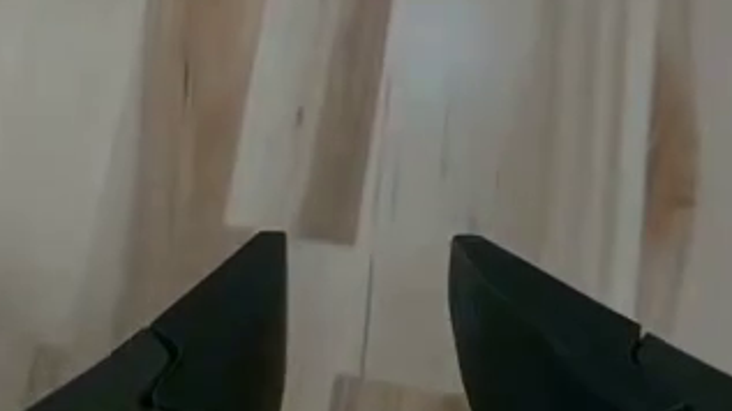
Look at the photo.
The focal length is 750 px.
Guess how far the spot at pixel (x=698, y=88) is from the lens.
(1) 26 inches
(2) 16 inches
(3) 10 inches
3
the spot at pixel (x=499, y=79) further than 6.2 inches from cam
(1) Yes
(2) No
1
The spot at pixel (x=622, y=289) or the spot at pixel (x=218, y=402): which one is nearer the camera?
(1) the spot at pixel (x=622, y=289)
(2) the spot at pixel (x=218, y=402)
2
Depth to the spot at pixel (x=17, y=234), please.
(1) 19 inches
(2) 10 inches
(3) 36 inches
2
